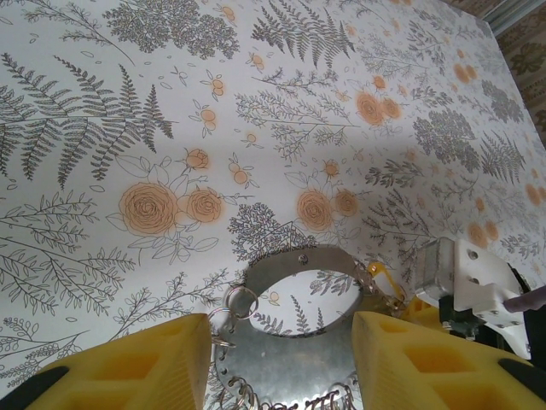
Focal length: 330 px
Say whether the surface at (x=99, y=73) is located less than 0.63m from the camera that shot this. Reply YES or NO.
=> YES
Can you estimate how far the surface at (x=128, y=301) is from the surface at (x=213, y=144)? Use meters.
=> 0.139
distance camera the surface at (x=213, y=144)
Use meters.
=> 0.282
Estimate the distance that separates the surface at (x=209, y=361) and the surface at (x=53, y=80). Use meters.
=> 0.239
How far is the surface at (x=128, y=301) from me, looking through this camera? Use meters.
=> 0.213
How far away from the viewer does the surface at (x=362, y=130) sit? Use meters.
=> 0.386
Could you check which is nearer to the camera, the surface at (x=209, y=361) or the surface at (x=53, y=80)?
=> surface at (x=209, y=361)
How much distance separates the camera from the surface at (x=310, y=382)? Use meters.
=> 0.256
